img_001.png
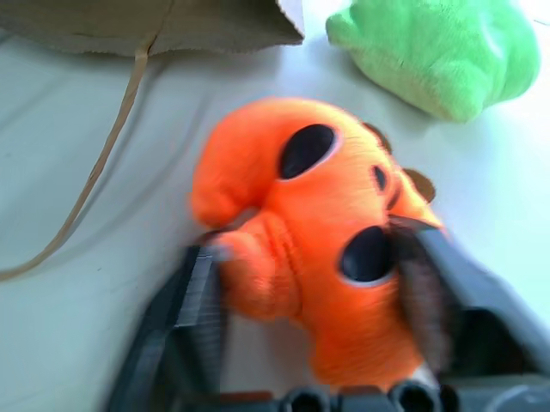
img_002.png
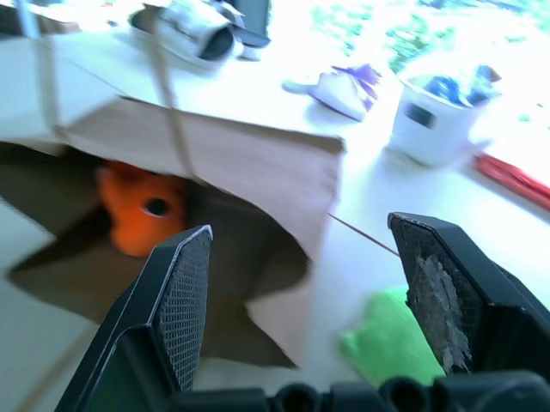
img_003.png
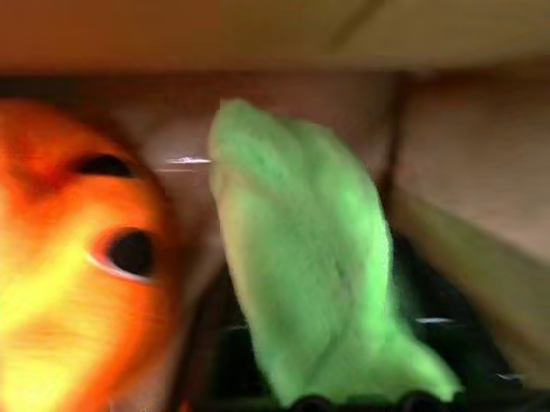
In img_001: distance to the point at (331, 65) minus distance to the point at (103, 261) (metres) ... 0.063
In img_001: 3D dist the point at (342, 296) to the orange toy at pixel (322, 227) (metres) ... 0.018
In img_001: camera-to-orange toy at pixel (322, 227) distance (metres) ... 0.086
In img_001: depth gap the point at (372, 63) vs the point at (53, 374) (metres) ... 0.067
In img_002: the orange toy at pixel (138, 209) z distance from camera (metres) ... 0.255
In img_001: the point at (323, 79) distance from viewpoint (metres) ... 0.167
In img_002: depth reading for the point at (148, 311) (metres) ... 0.063
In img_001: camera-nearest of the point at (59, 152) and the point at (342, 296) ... point at (342, 296)
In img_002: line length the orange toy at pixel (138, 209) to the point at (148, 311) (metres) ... 0.208
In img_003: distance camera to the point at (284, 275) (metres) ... 0.062
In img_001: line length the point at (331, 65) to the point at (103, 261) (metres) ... 0.138
